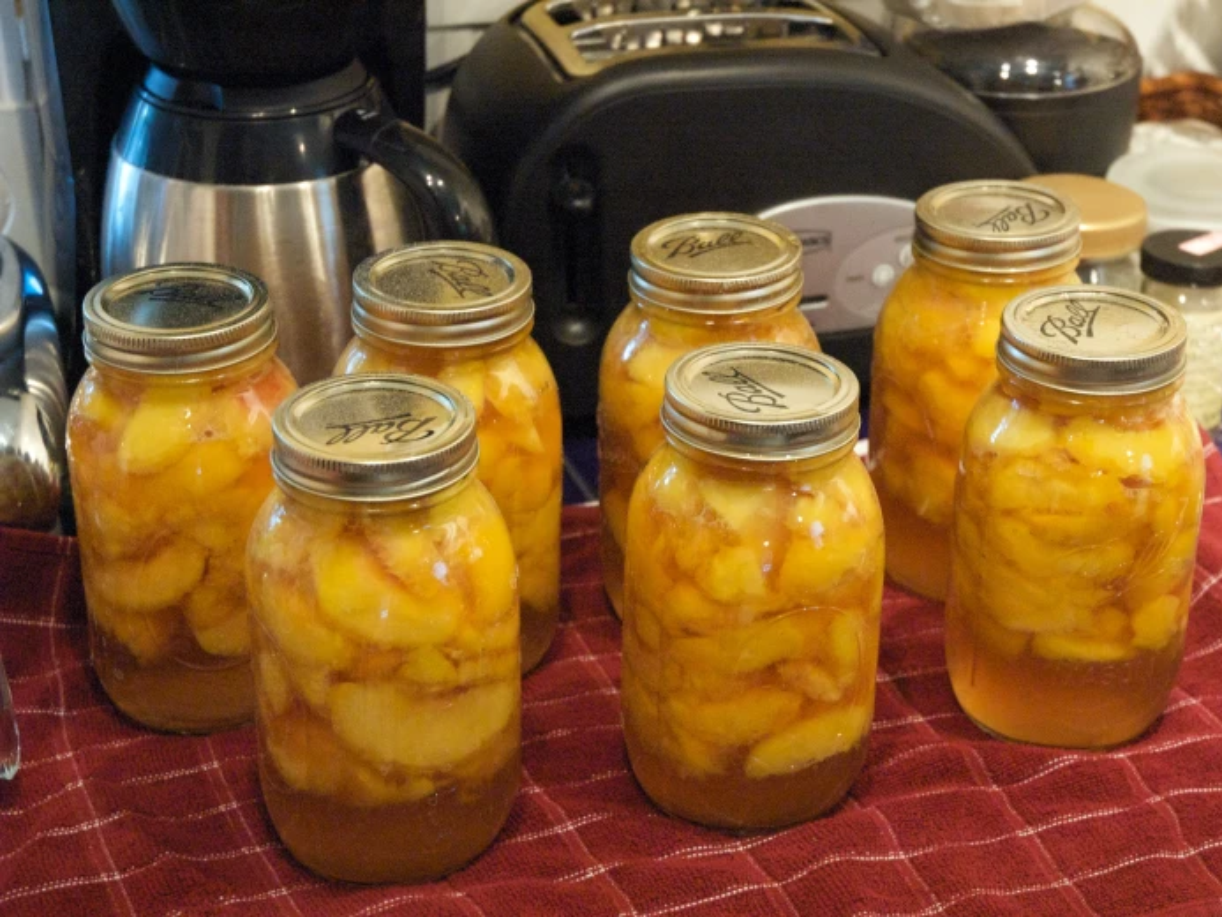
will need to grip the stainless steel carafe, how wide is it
6.6 inches
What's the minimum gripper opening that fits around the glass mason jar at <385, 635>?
3.8 inches
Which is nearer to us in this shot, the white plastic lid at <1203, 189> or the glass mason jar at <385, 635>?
the glass mason jar
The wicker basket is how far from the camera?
59.7 inches
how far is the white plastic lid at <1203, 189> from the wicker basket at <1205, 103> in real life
8.5 inches
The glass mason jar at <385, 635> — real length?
7.2 inches
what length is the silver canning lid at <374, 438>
2.8 inches
